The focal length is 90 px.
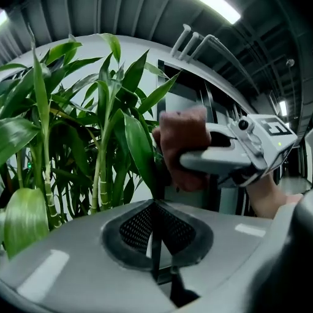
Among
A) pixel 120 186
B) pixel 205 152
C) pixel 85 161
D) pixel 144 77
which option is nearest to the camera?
pixel 205 152

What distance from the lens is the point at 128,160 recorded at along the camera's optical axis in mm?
186

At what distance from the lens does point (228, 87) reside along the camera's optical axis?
1.30 meters

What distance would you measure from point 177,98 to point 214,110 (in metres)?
0.47

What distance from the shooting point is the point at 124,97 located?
7.71 inches

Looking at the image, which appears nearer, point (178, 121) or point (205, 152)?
point (178, 121)

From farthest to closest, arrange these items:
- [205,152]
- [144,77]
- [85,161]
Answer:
[144,77], [85,161], [205,152]

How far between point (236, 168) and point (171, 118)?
0.10 metres

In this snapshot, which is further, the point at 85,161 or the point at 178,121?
the point at 85,161

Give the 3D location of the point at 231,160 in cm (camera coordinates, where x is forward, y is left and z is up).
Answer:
(9.6, -9.3, -0.5)

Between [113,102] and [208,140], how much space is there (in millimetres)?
192

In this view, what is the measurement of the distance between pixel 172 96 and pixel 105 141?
97.2 centimetres

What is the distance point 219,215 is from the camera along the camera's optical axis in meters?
0.06

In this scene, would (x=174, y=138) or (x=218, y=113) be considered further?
(x=218, y=113)

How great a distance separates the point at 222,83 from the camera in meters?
1.23

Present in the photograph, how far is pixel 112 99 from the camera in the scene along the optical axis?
16.5 cm

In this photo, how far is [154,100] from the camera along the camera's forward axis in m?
0.24

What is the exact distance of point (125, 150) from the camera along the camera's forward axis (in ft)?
0.57

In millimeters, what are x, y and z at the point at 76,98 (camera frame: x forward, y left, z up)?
(540, 665, 485)

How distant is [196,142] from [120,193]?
183 mm

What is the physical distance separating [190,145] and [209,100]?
1.22m

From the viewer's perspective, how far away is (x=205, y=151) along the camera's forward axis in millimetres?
107

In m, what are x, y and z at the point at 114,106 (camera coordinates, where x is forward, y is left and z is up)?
(0.174, 0.089, 0.108)
